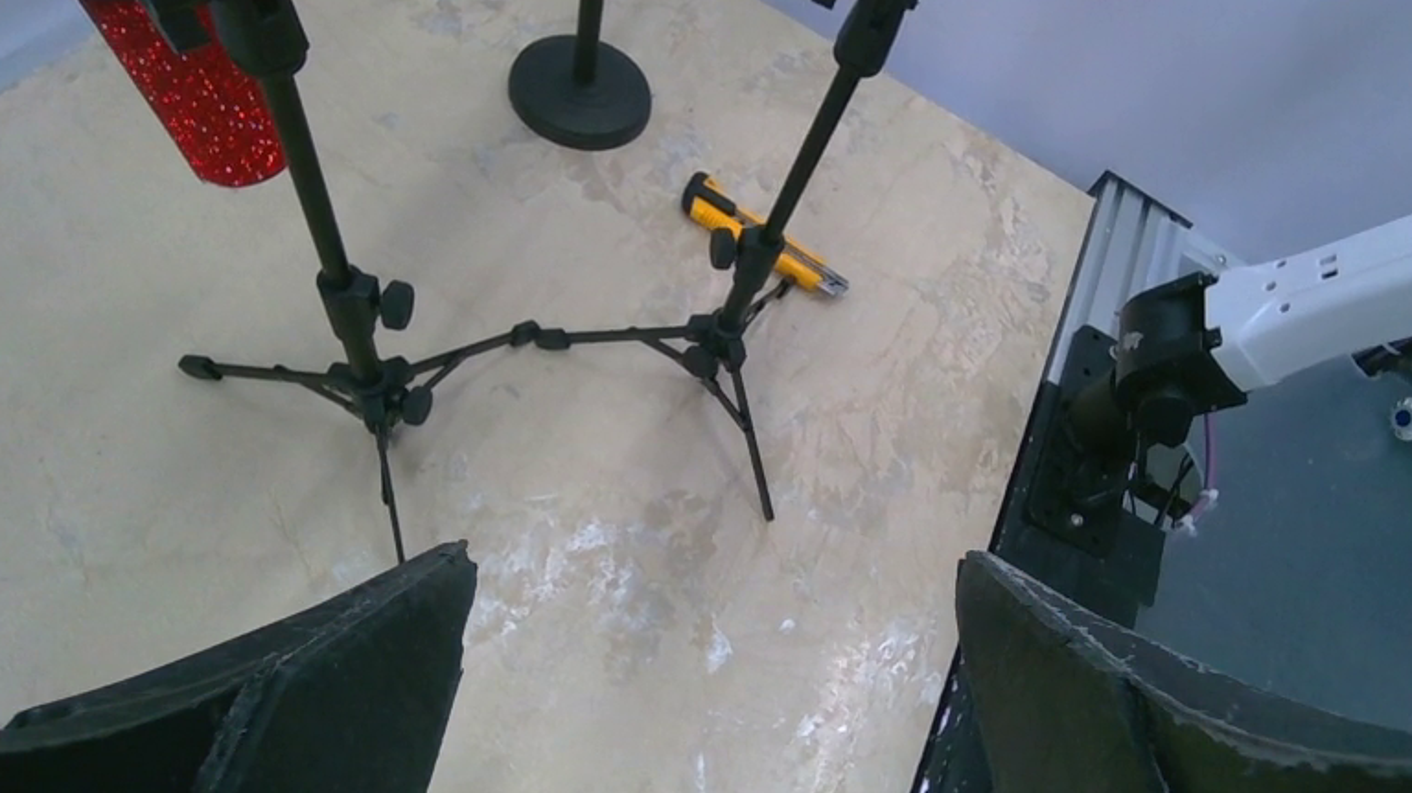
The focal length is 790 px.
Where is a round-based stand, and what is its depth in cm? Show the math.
Location: (586, 116)
Edges: (511, 77), (650, 110)
Apparent span = √((650 - 511)² + (110 - 77)²) = 143 px
Actual span ≈ 10.7 cm
Depth = focal length × actual span / apparent span = 790 × 10.7 / 143 = 59.1 cm
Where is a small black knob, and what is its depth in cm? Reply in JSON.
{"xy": [396, 308], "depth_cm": 34.4}
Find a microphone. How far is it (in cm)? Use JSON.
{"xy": [201, 92], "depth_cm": 27.9}
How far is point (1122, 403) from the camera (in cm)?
52.3
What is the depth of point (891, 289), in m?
0.633
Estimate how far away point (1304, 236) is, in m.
0.732
